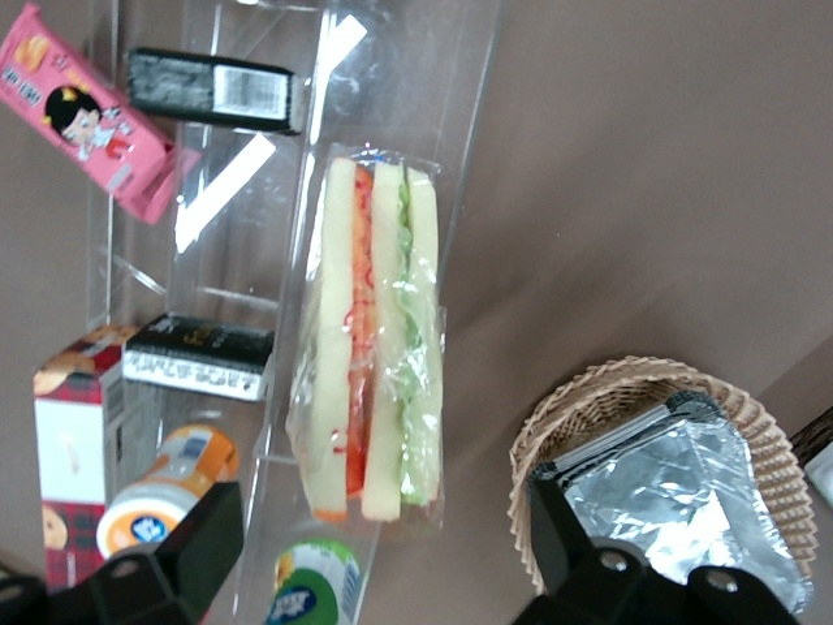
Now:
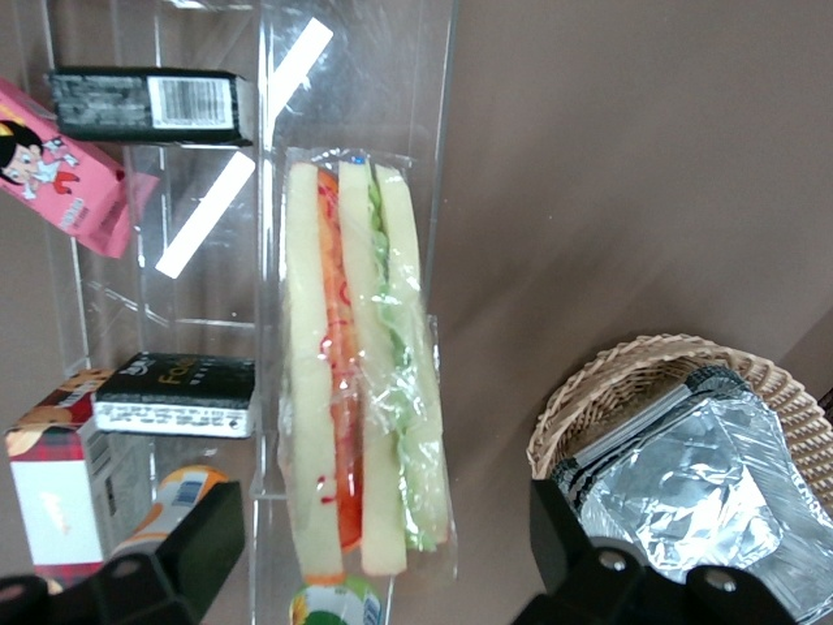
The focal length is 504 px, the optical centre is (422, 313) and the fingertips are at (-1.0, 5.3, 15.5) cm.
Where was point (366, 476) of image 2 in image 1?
[373, 435]
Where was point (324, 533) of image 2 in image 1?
[333, 477]
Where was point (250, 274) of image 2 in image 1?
[277, 253]
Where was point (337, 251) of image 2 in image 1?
[367, 240]
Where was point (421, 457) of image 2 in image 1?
[422, 425]
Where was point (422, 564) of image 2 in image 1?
[411, 519]
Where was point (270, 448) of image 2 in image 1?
[277, 413]
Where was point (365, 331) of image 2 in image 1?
[384, 312]
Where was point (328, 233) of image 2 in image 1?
[361, 223]
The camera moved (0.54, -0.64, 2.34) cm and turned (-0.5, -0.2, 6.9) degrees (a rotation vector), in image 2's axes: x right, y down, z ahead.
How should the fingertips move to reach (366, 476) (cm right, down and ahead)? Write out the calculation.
Same point in image 1: (373, 435)
Lens distortion: small
With the camera's turn undone = (373, 435) rotated by (0.5, 0.2, -6.9) degrees = (390, 435)
Shift in y = 435 − 476 = -41 px
Pixels from centre = 435 − 313 = 122 px
Depth = (focal length × move down − pixels from centre × move ahead) / shift = (504 × (-0.64) − 122 × 2.34) / (-41) = (-322.56 − 285.48) / (-41) = -608.04 / (-41) = 14.8 cm
Right of the camera = (x − centre x) × depth / focal length = (366 − 422) × 14.8 / 504 = -1.6 cm
Down from the camera = (y − centre y) × depth / focal length = (476 − 313) × 14.8 / 504 = 4.8 cm
Offset = (right, down, depth) − fingertips = (-1.6, 4.8, 14.8) − (-1.0, 5.3, 15.5) = (-0.6, -0.5, -0.7) cm
Between the fingers? yes
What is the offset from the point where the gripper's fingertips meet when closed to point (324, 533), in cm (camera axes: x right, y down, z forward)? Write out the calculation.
Same point in image 1: (333, 477)
Lens distortion: small
With the camera's turn undone = (333, 477) rotated by (0.5, 0.2, -6.9) degrees = (355, 481)
Shift in y = 481 − 533 = -52 px
Pixels from centre = 481 − 313 = 168 px
Depth = (focal length × move down − pixels from centre × move ahead) / shift = (504 × (-0.64) − 168 × 2.34) / (-52) = (-322.56 − 393.12) / (-52) = -715.68 / (-52) = 13.8 cm
Right of the camera = (x − centre x) × depth / focal length = (324 − 422) × 13.8 / 504 = -2.7 cm
Down from the camera = (y − centre y) × depth / focal length = (533 − 313) × 13.8 / 504 = 6.0 cm
Offset = (right, down, depth) − fingertips = (-2.7, 6.0, 13.8) − (-1.0, 5.3, 15.5) = (-1.7, 0.7, -1.7) cm
Between the fingers? yes
